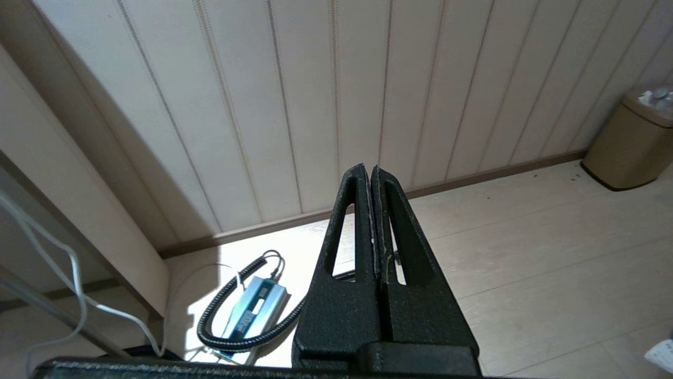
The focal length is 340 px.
The depth of the small bin at (630, 141) is 92.7 centimetres.
The range from the camera to the point at (289, 190) is 90.9 centimetres.
With the point at (139, 256) set to zero depth, the point at (504, 205) sits at 18.4 centimetres.
A straight line from the point at (240, 151) to the small bin at (630, 141) would be 105.7 centimetres long.
The camera is separated from the point at (454, 110) by 84.4 centimetres.
Going straight from the point at (289, 190) to the point at (454, 110) covers 47.2 centimetres.
